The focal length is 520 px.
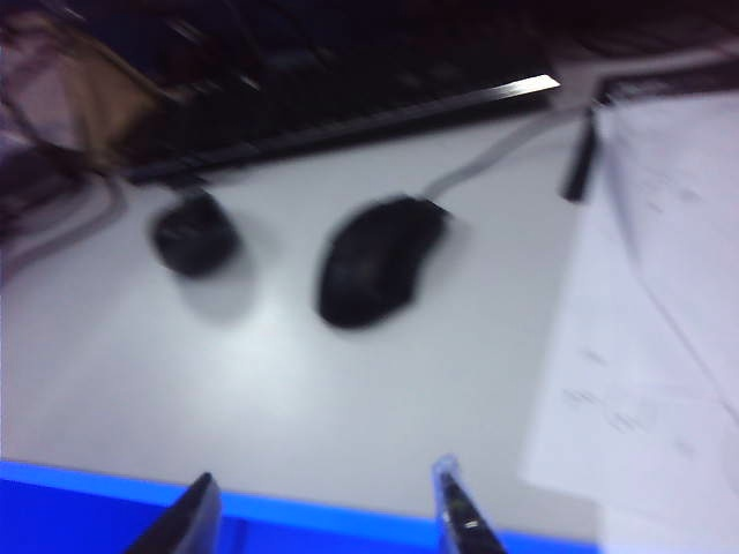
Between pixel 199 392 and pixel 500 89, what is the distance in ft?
1.137

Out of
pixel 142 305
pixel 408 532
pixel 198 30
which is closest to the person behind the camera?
pixel 408 532

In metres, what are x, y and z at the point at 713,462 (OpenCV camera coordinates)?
(0.134, 0.074, 0.209)

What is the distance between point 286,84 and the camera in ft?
1.834

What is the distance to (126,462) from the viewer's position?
280mm

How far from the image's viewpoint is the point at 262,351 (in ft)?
1.047

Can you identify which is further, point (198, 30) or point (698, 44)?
point (198, 30)

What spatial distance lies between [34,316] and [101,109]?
0.263 m

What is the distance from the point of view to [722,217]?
31.2 cm

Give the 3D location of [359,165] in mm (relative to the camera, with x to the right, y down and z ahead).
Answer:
(-15, -99, 473)

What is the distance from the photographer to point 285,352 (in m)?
0.314

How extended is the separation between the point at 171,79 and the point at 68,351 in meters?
0.436

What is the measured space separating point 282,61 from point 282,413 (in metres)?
0.473

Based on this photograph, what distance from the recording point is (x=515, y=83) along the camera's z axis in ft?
1.494

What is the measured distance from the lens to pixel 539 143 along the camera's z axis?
0.428m

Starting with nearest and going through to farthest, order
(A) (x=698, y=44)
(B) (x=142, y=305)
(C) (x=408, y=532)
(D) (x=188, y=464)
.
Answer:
(C) (x=408, y=532) < (D) (x=188, y=464) < (B) (x=142, y=305) < (A) (x=698, y=44)

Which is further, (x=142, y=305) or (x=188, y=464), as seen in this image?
(x=142, y=305)

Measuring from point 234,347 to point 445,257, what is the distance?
146 millimetres

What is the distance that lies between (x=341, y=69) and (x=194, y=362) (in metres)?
0.362

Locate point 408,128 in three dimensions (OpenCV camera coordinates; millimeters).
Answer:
(30, -136, 487)

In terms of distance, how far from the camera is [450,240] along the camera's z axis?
358mm

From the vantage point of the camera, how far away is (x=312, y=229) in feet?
1.345

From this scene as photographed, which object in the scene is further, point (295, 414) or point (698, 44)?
point (698, 44)
